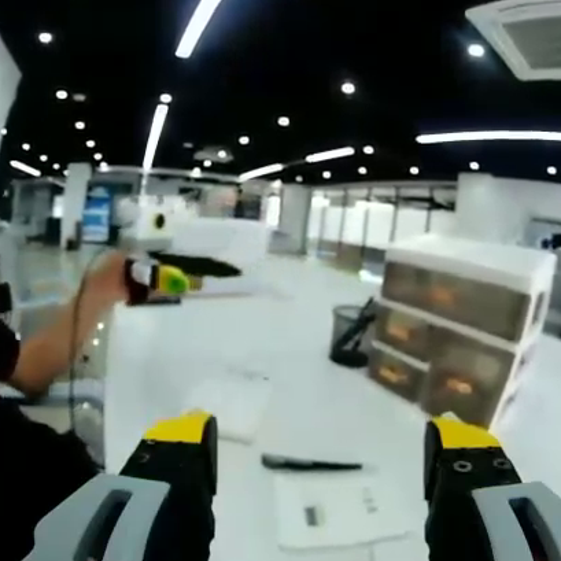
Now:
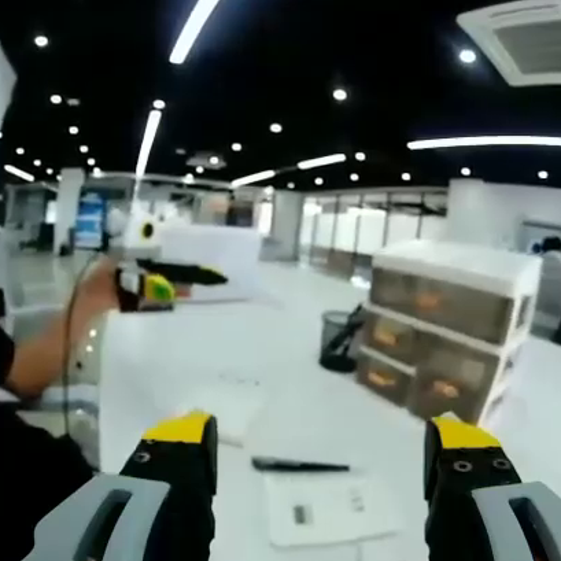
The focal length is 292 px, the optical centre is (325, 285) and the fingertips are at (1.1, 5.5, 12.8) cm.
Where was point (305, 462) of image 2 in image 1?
[316, 461]
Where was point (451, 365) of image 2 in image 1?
[466, 362]
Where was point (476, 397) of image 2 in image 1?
[490, 394]
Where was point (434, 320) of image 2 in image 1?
[448, 315]
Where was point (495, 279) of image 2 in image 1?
[511, 275]
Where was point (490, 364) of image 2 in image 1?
[505, 361]
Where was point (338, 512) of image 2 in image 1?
[350, 513]
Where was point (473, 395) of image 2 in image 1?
[487, 393]
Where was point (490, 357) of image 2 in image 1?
[505, 354]
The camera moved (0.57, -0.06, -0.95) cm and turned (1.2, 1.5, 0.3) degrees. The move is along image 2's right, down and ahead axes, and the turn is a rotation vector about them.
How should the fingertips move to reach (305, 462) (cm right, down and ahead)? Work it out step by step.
In image 1: (316, 461)
Lens distortion: too large to triangulate
Depth by eye ≈ 26.8 cm
Right of the camera ≈ -2.2 cm
Down from the camera ≈ 18.8 cm
Offset = (right, down, depth) - fingertips = (-2.2, 18.8, 26.8) - (1.1, 5.5, 12.8) = (-3.3, 13.3, 14.0) cm
Between the fingers? no
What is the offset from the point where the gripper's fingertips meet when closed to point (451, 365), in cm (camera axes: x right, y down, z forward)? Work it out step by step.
In image 1: (466, 362)
Lens distortion: too large to triangulate
Depth by eye ≈ 32.9 cm
Right of the camera ≈ 15.7 cm
Down from the camera ≈ 10.0 cm
Offset = (right, down, depth) - fingertips = (15.7, 10.0, 32.9) - (1.1, 5.5, 12.8) = (14.6, 4.5, 20.1) cm
Between the fingers? no
